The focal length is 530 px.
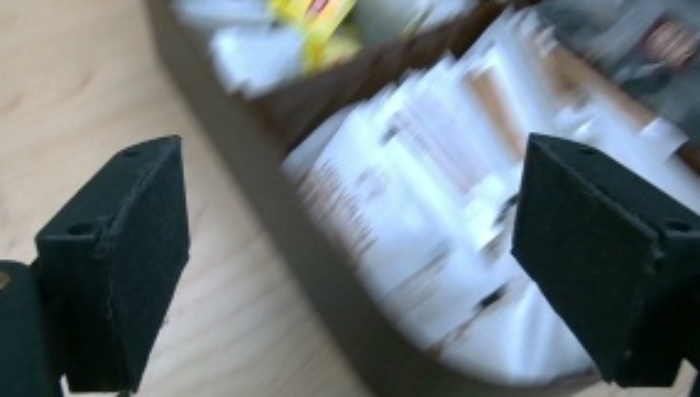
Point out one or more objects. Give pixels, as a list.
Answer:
- divided box (314, 297)

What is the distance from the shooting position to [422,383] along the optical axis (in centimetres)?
14.1

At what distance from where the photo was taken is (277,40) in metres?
0.205

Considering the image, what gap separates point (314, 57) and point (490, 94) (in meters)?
0.069

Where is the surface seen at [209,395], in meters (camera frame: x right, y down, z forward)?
(-0.046, 0.064, 0.172)

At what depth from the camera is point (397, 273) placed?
0.174 metres

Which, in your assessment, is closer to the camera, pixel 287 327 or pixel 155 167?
pixel 155 167

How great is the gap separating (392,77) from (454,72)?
0.077 ft

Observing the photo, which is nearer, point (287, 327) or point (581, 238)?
point (581, 238)

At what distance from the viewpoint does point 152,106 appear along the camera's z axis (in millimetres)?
239

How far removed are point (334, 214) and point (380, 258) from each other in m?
0.024

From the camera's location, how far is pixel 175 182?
0.097 m

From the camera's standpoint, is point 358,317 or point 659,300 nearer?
point 659,300

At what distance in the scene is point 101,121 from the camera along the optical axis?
23.1 centimetres

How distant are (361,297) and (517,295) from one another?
5.1cm

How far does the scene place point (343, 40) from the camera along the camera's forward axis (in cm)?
22.4

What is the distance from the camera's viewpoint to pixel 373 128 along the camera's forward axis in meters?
0.194

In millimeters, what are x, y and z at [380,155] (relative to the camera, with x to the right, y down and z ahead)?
(10, -15, 188)
